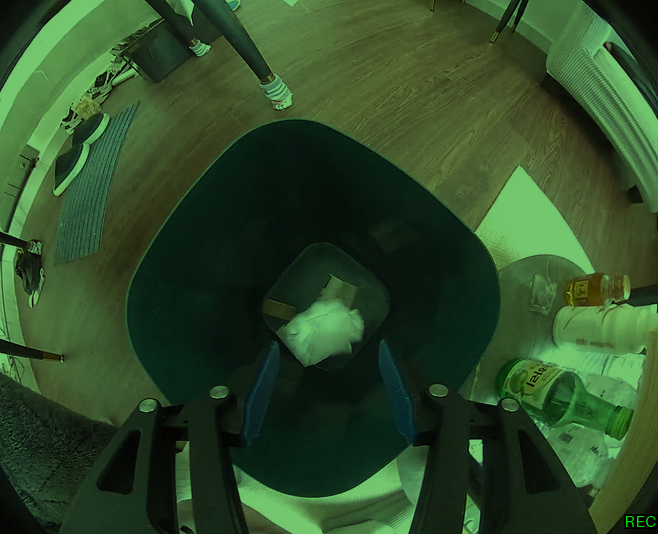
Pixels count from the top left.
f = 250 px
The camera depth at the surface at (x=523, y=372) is 21.2 cm.
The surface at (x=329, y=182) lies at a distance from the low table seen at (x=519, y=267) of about 27.5 cm.
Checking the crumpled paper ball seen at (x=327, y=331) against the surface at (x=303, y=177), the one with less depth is the surface at (x=303, y=177).
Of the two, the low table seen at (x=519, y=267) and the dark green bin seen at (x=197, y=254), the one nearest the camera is the dark green bin.
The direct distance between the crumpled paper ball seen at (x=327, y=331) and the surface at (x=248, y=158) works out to 26.6 cm.
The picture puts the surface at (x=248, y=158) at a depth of 16.9 cm.
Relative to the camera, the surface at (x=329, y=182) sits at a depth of 22.4 cm.
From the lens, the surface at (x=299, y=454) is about 16.9 cm away.
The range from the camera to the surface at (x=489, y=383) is 26.1 cm.
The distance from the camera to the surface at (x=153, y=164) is 48.8 cm.
